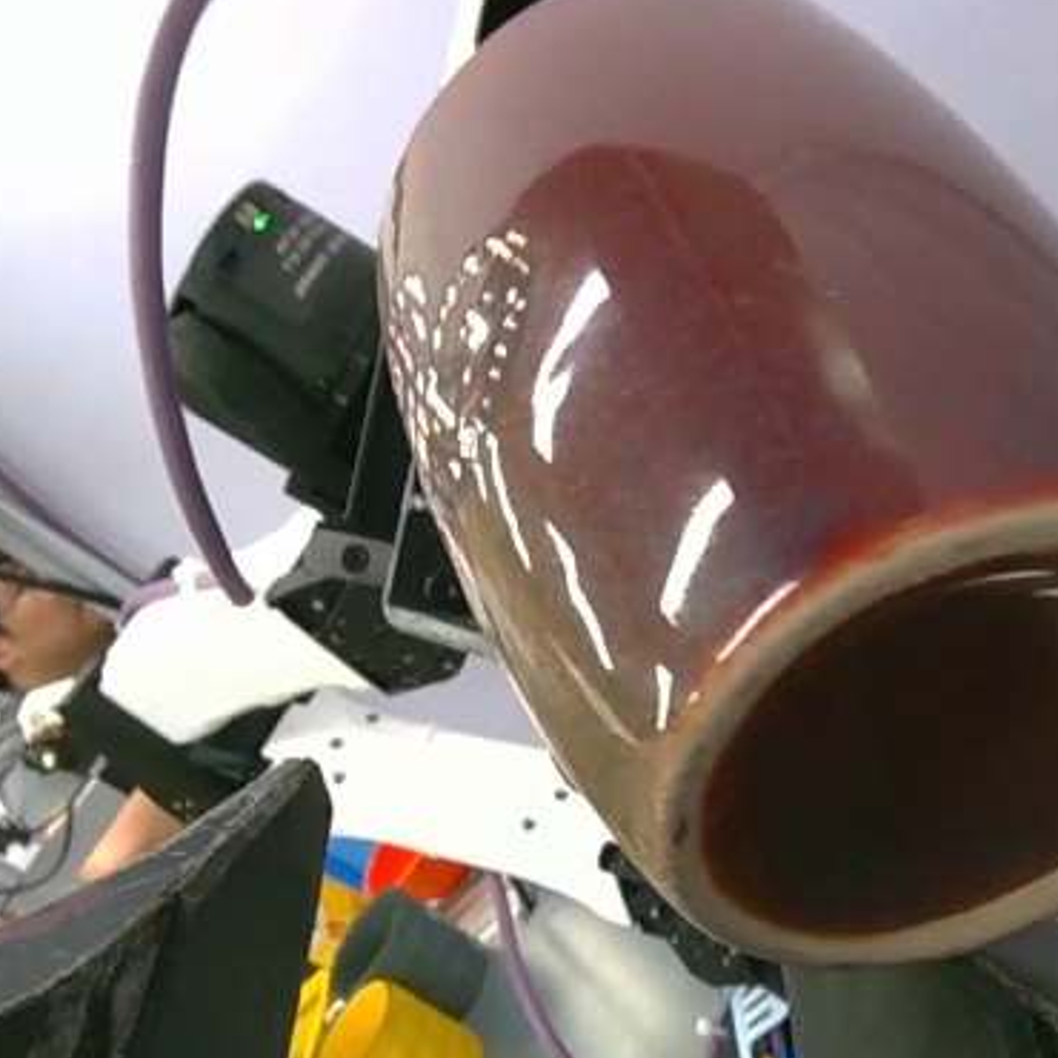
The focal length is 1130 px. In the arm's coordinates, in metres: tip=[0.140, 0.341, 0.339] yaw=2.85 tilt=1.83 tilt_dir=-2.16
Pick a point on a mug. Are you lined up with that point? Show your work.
Mug: at (862, 570)
Spot straight below the gripper: right of the image
Gap right in the image ≈ 0.058 m, ignoring height (the point only appears left of the landing spot because of the viewpoint)
Gap up in the image ≈ -0.066 m
Image right, in the arm's axes = (cos(yaw), sin(yaw)) = (cos(2.85), sin(2.85)) = (-0.958, 0.287)
Image up, in the arm's axes = (-sin(yaw), cos(yaw)) = (-0.287, -0.958)
Move = gap right · image right + gap up · image up = 0.058 · (-0.958, 0.287) + (-0.066) · (-0.287, -0.958) = (-0.037, 0.080) m
Goal = tip + move = (0.140, 0.341) + (-0.037, 0.080) = (0.103, 0.421) m
Distance to move = √((-0.037)² + 0.080²) = 0.088 m
Lined up (within 0.02 m)? 0.088 ≥ 0.02, so no
